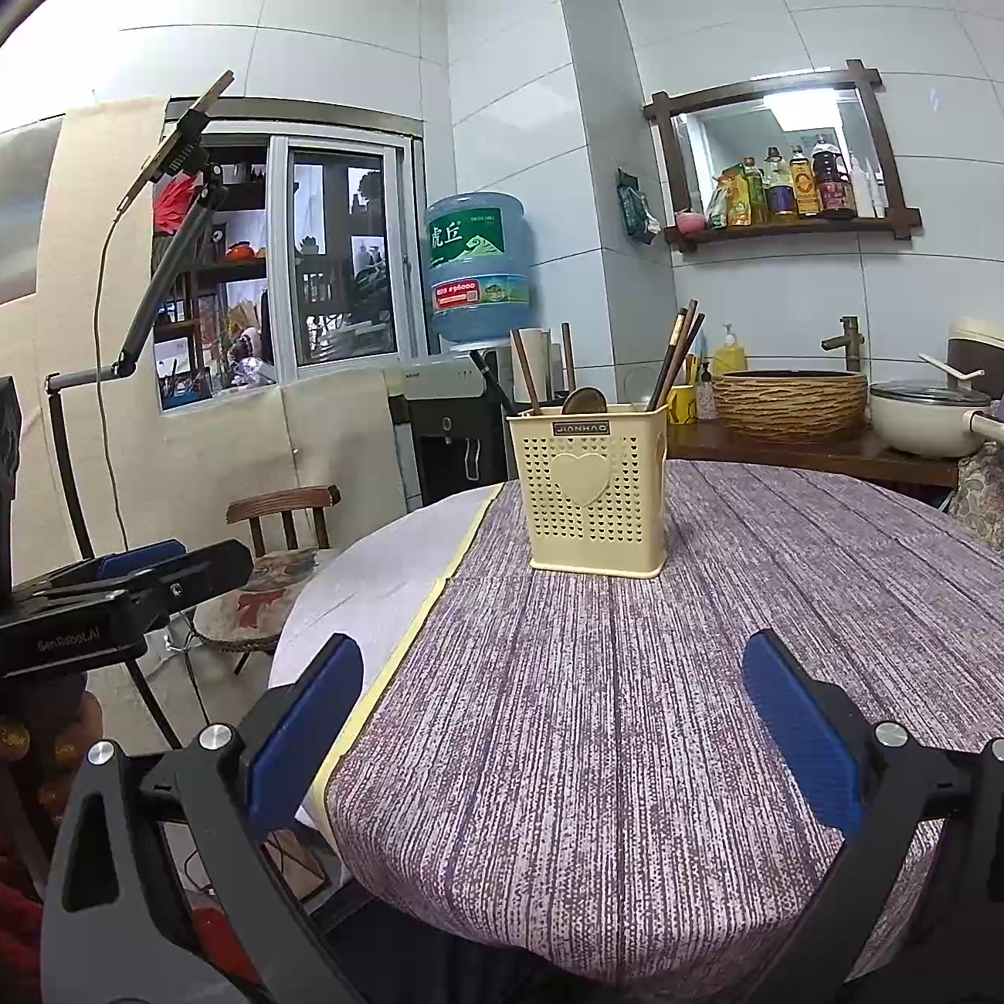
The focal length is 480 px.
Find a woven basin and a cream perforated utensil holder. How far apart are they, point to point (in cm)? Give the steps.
Woven basin: at (802, 405), depth ≈ 84.7 cm
Cream perforated utensil holder: at (591, 472), depth ≈ 42.2 cm
Offset across the image ≈ 49.6 cm
Depth offset = 84.7 - 42.2 = 42.5 cm
Straight-line distance = sqrt(offset across the image^2 + depth offset^2) = sqrt(49.6^2 + 42.5^2) = 65.3 cm
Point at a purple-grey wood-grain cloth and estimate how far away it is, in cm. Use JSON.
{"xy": [565, 778], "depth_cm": 21.9}
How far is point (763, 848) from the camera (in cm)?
15.5
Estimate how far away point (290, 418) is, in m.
0.991
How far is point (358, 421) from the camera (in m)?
1.138
